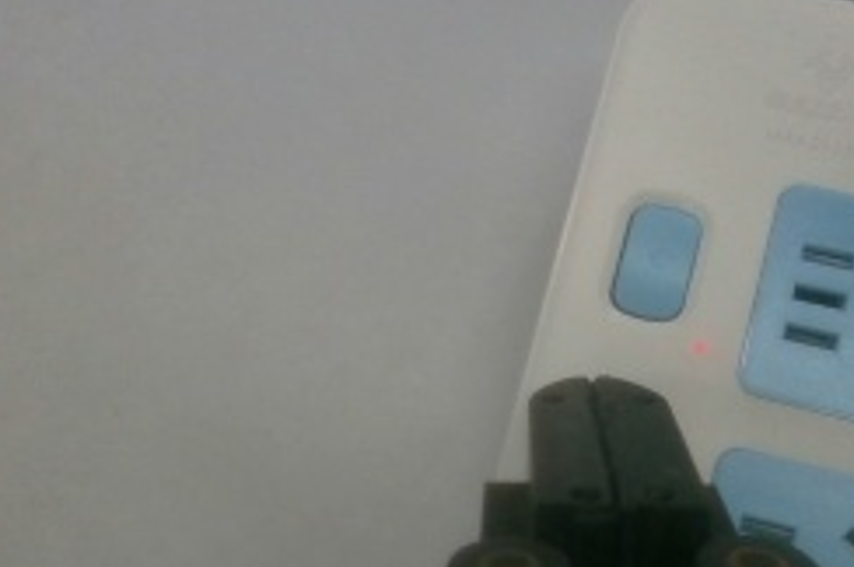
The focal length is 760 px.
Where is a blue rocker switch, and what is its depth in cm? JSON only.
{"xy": [656, 257], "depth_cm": 12.0}
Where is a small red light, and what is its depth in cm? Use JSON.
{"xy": [705, 344], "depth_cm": 11.7}
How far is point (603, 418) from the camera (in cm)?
8.9
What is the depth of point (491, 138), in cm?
15.7
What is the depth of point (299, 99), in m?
0.162
